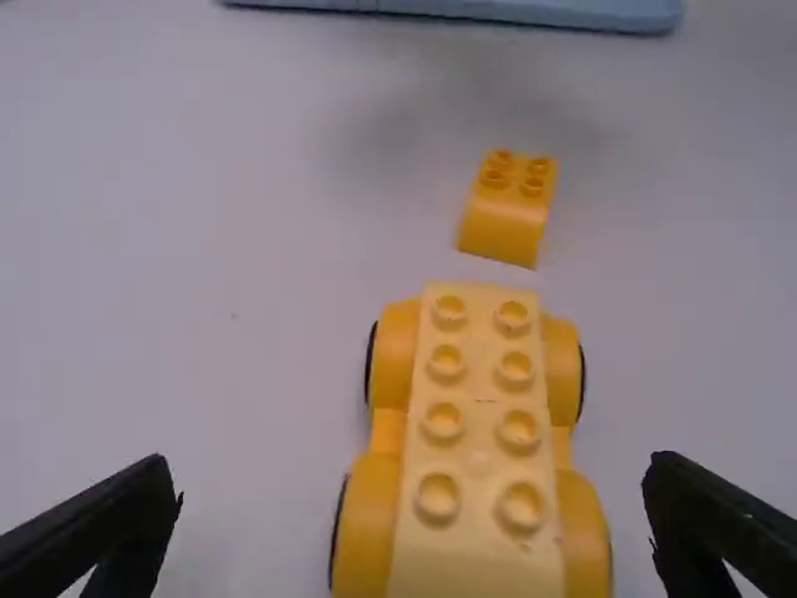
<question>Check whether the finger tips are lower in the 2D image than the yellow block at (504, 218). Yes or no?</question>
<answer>yes</answer>
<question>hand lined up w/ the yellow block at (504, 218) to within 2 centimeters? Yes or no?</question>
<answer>no</answer>
